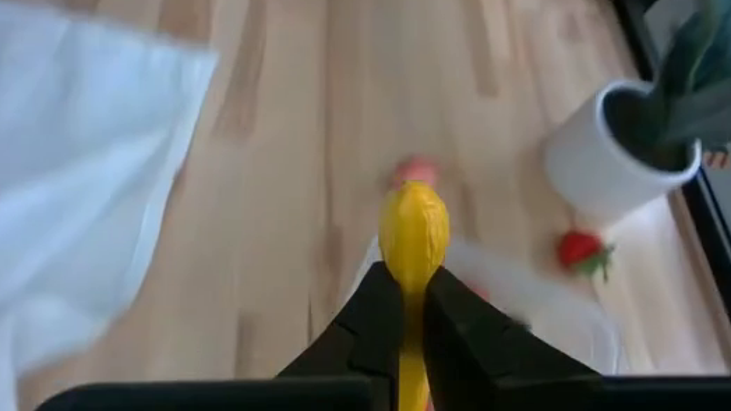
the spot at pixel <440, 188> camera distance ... 368 millimeters
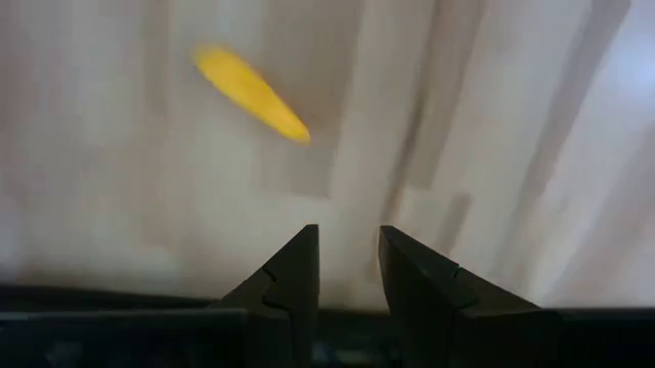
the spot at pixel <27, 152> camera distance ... 174 millimeters
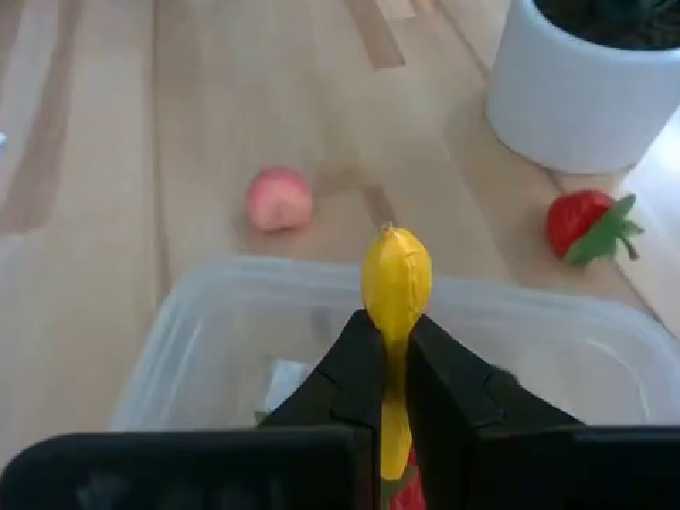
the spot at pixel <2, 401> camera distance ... 200 millimeters
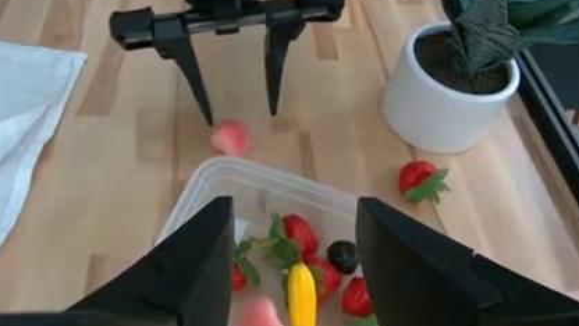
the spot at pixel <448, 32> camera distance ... 423 millimeters
